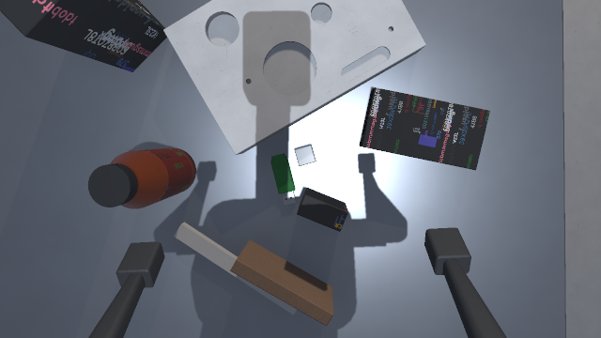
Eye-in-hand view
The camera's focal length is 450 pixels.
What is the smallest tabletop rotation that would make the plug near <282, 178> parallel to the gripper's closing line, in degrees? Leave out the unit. 79
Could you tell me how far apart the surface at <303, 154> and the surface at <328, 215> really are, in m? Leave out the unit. 0.068
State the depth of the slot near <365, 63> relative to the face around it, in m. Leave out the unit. 0.003
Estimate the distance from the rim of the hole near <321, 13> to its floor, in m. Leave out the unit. 0.007
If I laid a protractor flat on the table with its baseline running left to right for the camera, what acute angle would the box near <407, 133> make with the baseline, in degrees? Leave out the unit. 12
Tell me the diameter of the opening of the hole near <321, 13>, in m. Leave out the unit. 0.019
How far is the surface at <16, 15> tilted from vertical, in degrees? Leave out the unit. 90
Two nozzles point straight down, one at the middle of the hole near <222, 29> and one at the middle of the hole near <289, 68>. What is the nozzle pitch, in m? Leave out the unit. 0.069
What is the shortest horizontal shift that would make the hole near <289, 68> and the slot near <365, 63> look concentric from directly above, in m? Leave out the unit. 0.067
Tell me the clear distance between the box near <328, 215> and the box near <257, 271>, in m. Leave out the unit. 0.056
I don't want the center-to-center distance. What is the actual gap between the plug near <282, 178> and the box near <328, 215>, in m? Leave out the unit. 0.004
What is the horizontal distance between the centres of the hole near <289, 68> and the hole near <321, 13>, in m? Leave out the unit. 0.055
